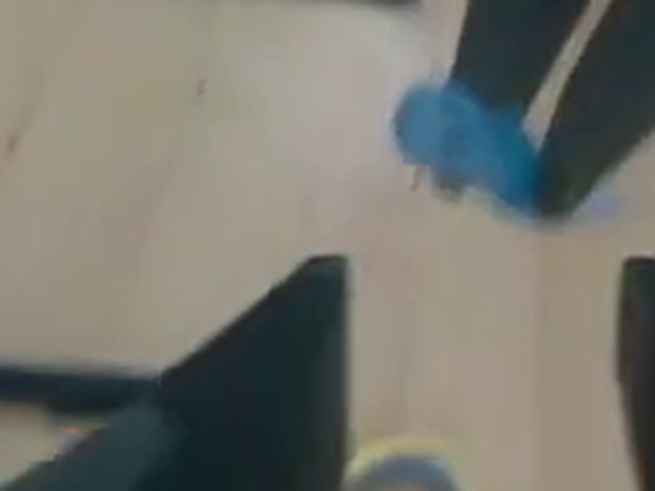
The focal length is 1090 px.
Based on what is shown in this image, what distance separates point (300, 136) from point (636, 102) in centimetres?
26.4

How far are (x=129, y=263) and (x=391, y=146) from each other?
0.123 meters

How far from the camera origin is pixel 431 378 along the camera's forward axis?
0.361 meters

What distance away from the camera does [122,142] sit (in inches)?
14.65

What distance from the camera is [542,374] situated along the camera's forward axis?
379 mm

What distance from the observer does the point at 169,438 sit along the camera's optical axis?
0.072 m

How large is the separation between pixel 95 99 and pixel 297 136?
2.93 inches

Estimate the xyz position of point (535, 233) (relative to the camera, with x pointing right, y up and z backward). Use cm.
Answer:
(8.1, 0.5, -42.2)

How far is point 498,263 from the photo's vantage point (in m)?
0.404

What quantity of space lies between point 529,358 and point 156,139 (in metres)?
0.150

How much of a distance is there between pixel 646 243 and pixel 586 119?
0.311m

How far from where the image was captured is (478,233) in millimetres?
410

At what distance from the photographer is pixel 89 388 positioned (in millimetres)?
313

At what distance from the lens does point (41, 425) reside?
30.2 centimetres

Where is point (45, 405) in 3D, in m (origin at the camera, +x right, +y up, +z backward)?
(-0.076, -0.043, -0.305)

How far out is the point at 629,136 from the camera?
0.149 m

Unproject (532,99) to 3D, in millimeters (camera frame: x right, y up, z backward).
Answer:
(28, 20, -148)
